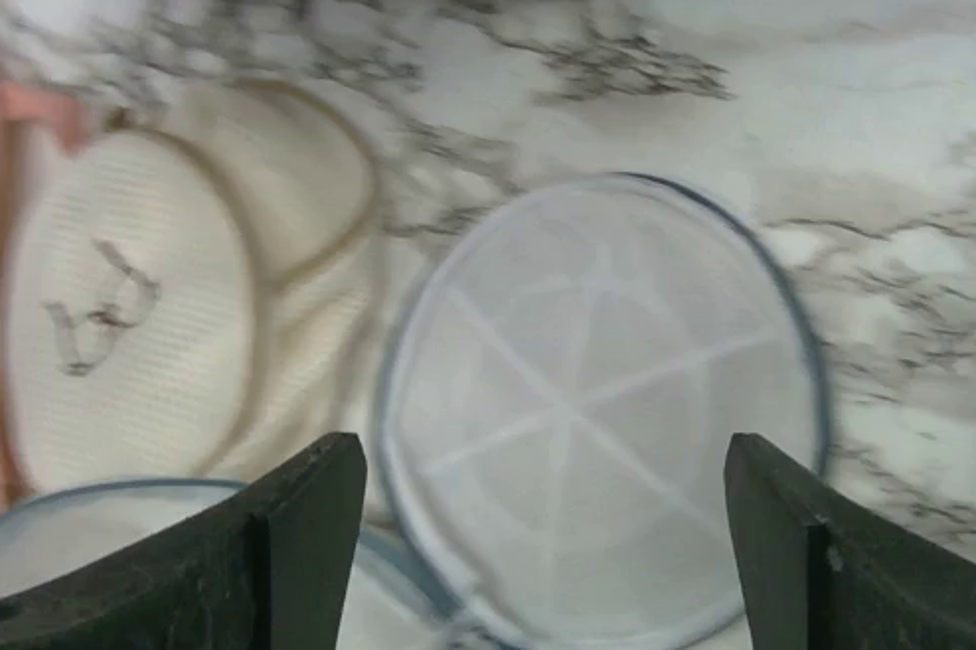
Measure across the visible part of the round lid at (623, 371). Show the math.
Real size: about 16.1 cm
Opposite edges: (482, 621), (716, 209)
Size in the image = sqrt((716 - 482)^2 + (621 - 209)^2) = 474 px
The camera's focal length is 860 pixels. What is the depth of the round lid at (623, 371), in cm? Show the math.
Depth = focal length * real size / size in the image = 860 * 16.1 / 474 = 29.2 cm
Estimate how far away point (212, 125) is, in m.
0.331
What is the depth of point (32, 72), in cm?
42.1
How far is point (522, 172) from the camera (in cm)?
31.5
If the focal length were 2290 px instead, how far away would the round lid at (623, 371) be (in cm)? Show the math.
Depth = focal length * real size / size in the image = 2290 * 16.1 / 474 = 77.8 cm
